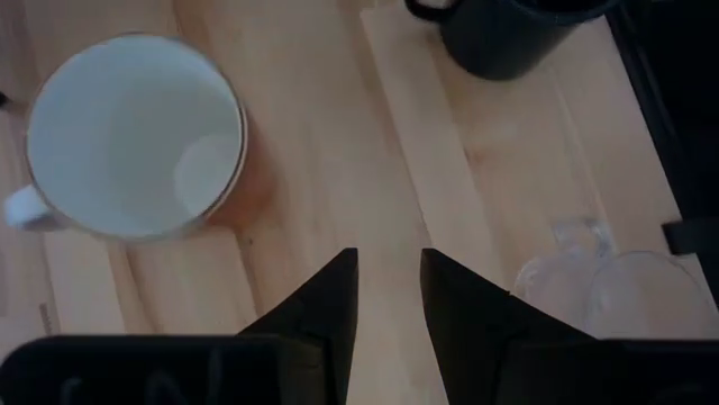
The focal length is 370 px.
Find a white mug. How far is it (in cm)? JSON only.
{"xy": [136, 135], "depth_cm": 16.4}
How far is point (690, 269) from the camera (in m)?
0.279
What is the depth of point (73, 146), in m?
0.156
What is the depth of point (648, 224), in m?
0.282
